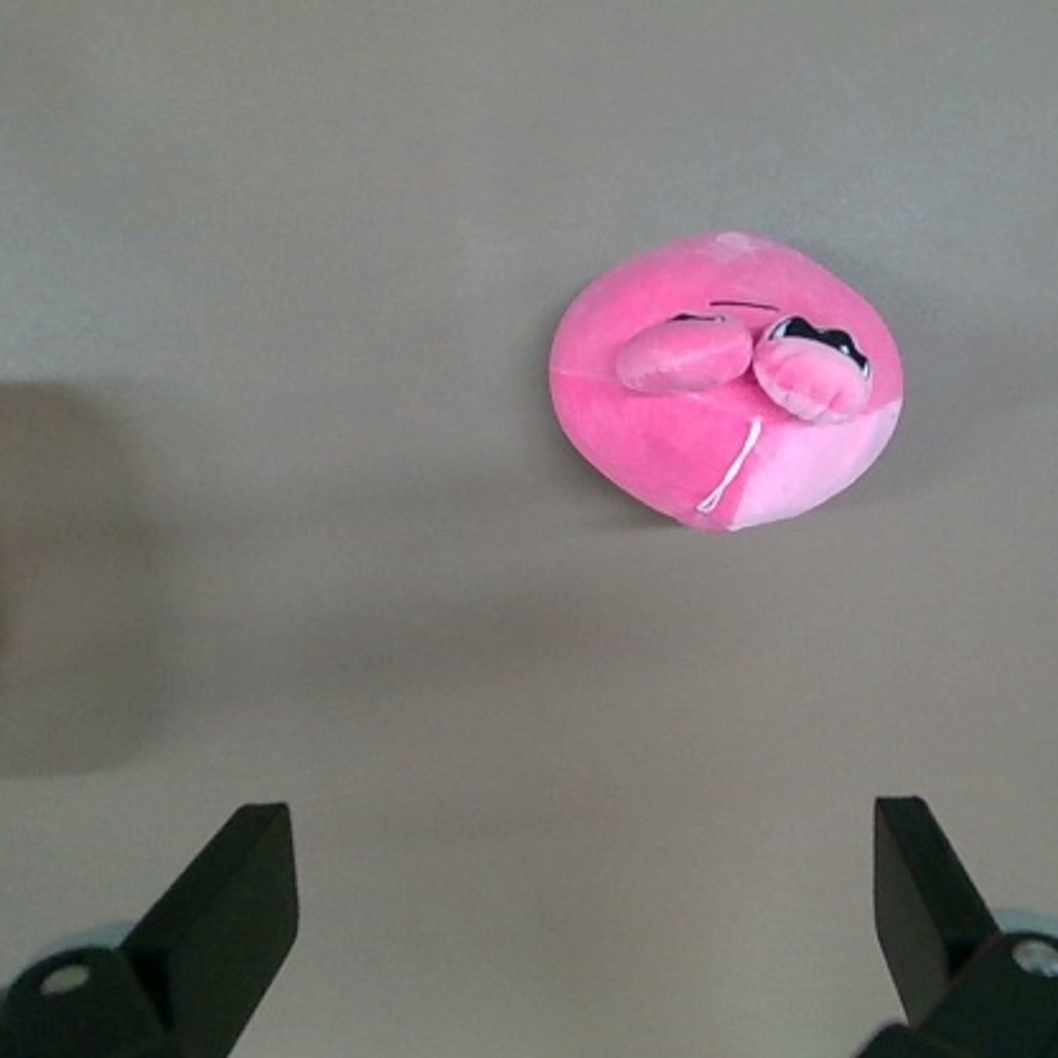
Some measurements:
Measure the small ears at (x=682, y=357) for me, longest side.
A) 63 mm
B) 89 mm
A)
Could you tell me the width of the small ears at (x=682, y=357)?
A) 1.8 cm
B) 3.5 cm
B)
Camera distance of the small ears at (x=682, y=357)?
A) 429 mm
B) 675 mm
A)
